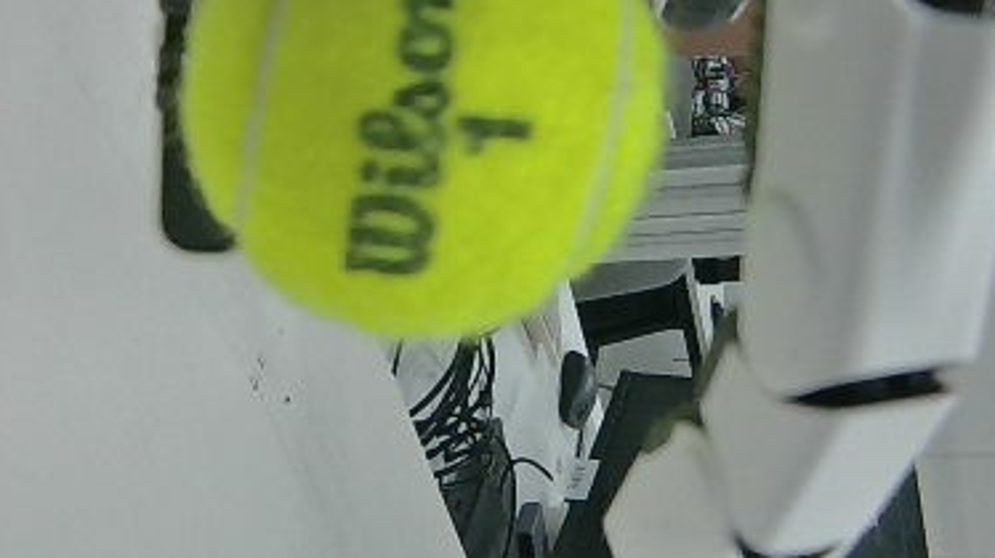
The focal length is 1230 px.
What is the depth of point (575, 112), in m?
0.11
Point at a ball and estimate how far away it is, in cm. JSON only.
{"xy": [424, 99], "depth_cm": 10.7}
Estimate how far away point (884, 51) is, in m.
0.08
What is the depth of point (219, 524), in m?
0.56
